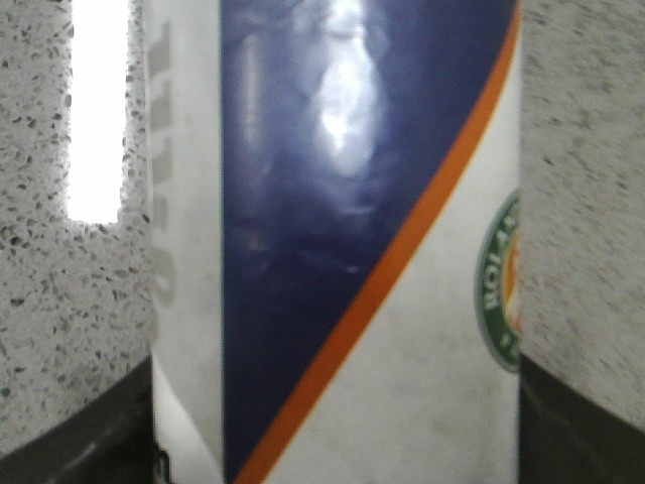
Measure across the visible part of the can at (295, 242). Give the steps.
Actual span ≈ 5.1 cm
Edges: (153, 242), (516, 242)
Span in pixels = 516 - 153 = 363 px
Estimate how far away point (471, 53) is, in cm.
6.4
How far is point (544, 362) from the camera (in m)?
0.182
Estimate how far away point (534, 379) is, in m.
0.081
